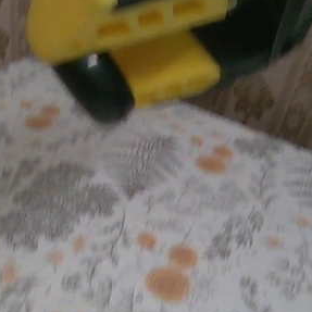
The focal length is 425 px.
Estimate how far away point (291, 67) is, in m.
0.62
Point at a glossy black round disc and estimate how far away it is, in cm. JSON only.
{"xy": [97, 87], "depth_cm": 14.6}
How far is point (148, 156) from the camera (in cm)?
54.6
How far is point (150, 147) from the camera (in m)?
0.56
